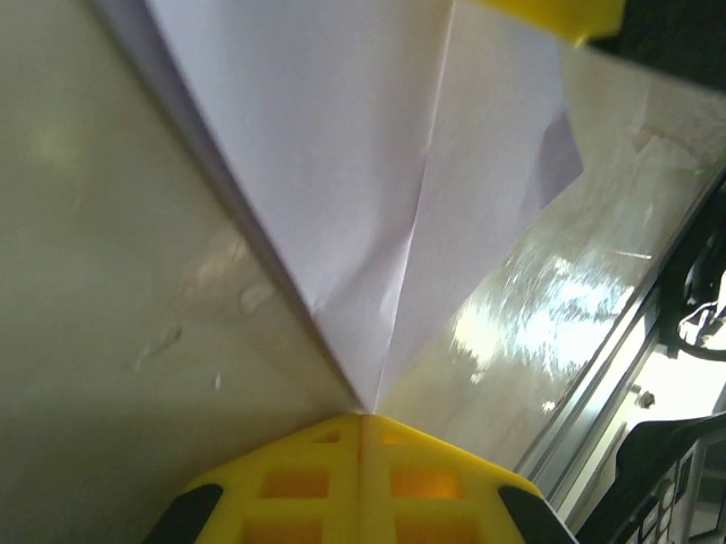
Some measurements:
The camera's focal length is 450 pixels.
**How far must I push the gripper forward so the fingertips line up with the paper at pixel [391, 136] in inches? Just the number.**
0.7

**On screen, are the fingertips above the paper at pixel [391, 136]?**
no

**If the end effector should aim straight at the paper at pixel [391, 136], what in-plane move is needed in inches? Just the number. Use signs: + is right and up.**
0.2, 2.3

